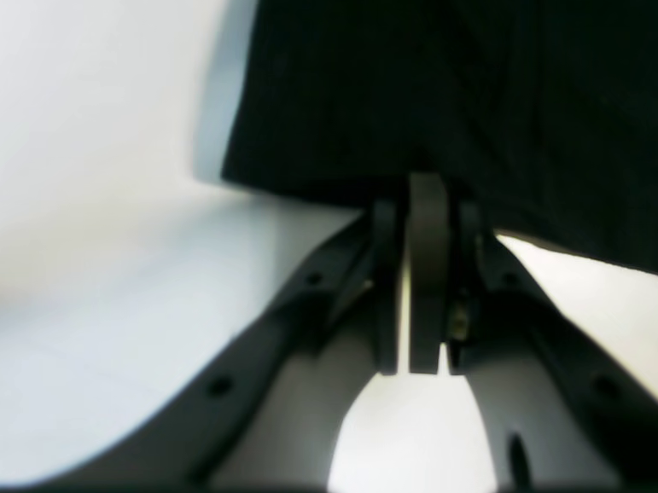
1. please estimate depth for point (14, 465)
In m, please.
Close to 0.103 m.
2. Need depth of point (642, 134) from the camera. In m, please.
About 0.136 m from the camera.
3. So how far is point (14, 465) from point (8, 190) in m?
It's about 0.053 m.
